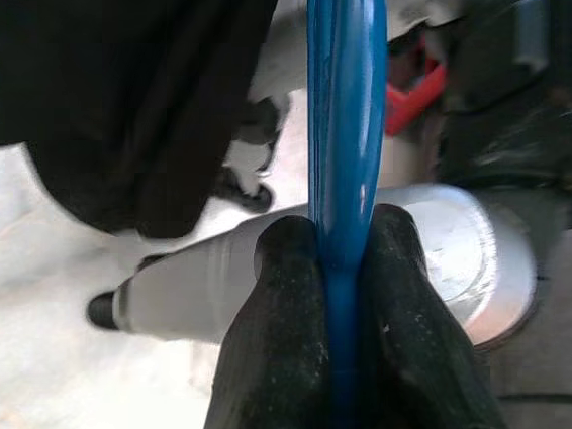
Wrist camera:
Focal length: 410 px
1. Which of the two, the point at (374,110) or the point at (65,367), is further from the camera? Reply in plain English.
Measured from the camera, the farther of the point at (374,110) and the point at (65,367) is the point at (65,367).
2. How far apart are the point at (374,110) and the point at (355,275) in real space, point to point? A rough figure will do. Reply in plain English.
From the point at (374,110) to the point at (355,275) it is 3 centimetres.
3. Report the depth value at the point at (331,252). A rough figure will do. Reply in plain English.
Measured from the camera, the point at (331,252) is 7 centimetres away.
4. Need depth of the point at (287,309) from the camera. A rough figure will do. Reply in plain English.
The point at (287,309) is at a depth of 6 centimetres.
5. Guess how far the point at (137,311) is from the lens. A rough figure will do. Reply in plain English.
From the viewpoint of this photo, the point at (137,311) is 37 centimetres away.
6. In this picture, how far from the camera is the point at (350,278)? A rough figure will do. Reply in plain English.
Seen from the camera, the point at (350,278) lies at a depth of 7 centimetres.
